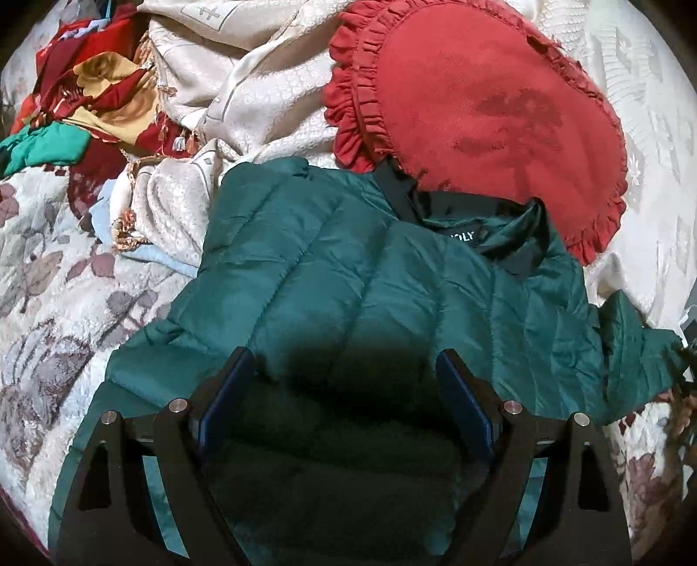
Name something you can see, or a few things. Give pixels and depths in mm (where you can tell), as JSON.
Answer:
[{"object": "red ruffled cushion", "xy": [488, 118], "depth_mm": 188}, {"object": "green puffer jacket", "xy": [349, 270]}, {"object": "floral bedspread", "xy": [48, 279]}]

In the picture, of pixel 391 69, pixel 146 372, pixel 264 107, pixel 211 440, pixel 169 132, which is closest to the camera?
pixel 211 440

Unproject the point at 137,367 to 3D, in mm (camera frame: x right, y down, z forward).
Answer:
(-113, 45, 109)

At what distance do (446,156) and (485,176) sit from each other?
4.3 centimetres

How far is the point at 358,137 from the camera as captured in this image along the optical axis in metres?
0.257

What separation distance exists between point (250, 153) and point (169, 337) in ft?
0.761

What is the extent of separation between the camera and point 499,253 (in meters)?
0.233

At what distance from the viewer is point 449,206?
0.238 metres

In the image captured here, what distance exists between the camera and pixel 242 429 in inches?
4.30

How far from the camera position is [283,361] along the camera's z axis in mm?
135

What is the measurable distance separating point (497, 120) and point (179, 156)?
0.417 m

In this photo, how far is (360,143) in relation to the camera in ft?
0.847

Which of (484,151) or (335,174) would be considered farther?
(335,174)

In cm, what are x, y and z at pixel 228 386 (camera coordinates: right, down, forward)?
(-4.2, 3.6, 8.5)

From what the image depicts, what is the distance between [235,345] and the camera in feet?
0.445

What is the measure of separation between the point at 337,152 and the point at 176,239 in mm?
189

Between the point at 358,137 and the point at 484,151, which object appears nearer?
the point at 484,151

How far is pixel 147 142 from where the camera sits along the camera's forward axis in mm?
299
